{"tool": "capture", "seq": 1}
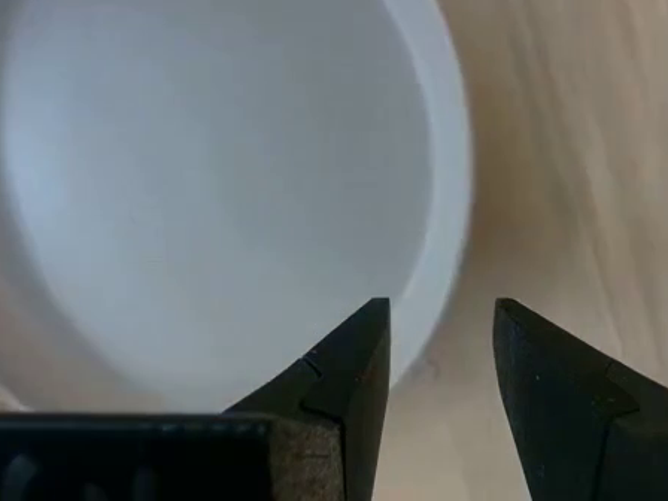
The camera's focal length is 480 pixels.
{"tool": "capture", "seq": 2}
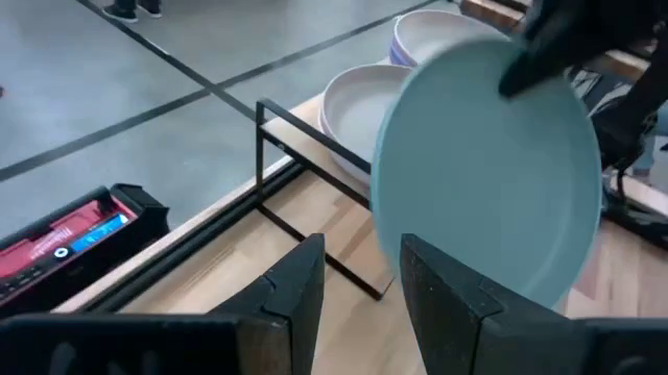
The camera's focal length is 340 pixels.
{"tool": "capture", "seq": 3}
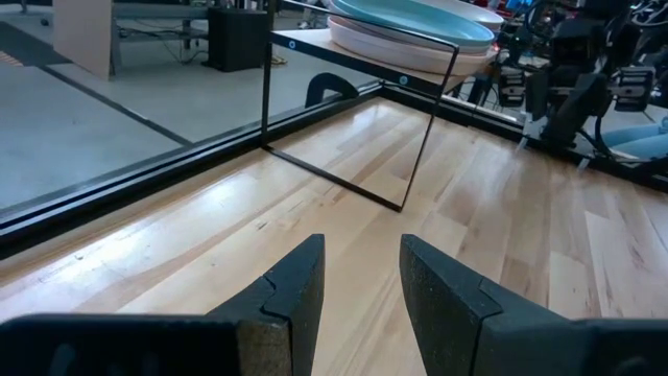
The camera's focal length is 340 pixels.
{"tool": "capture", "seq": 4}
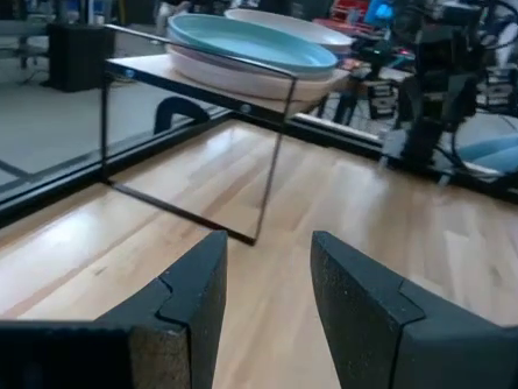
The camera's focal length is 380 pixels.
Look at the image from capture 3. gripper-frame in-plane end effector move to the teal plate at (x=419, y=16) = 0.09 meters right / 0.12 meters up
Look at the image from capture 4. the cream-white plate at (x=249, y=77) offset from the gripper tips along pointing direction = 0.25 meters
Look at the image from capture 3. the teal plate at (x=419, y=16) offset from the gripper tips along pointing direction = 0.38 meters
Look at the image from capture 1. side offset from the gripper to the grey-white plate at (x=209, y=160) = 0.07 meters left
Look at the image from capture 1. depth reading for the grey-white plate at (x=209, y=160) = 0.15 meters
